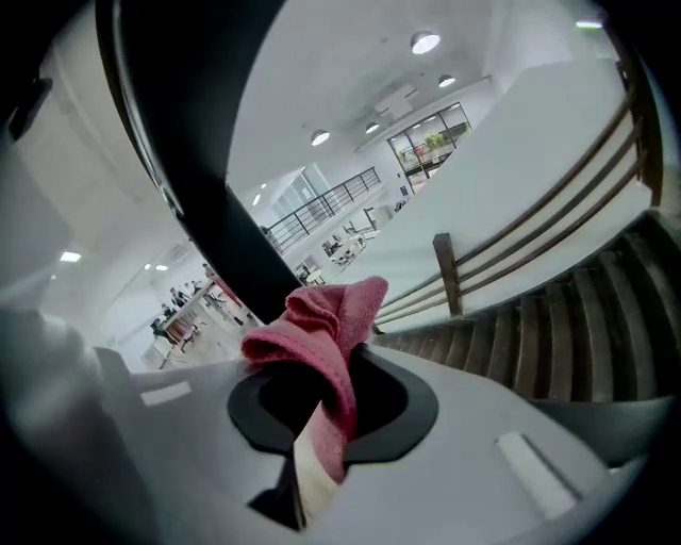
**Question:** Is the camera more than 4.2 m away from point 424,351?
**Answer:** no

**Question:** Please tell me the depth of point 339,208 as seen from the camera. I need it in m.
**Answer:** 5.56

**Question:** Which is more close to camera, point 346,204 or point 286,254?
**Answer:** point 286,254

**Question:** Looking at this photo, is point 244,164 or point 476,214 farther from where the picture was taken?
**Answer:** point 244,164

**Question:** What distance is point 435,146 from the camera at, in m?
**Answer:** 4.59

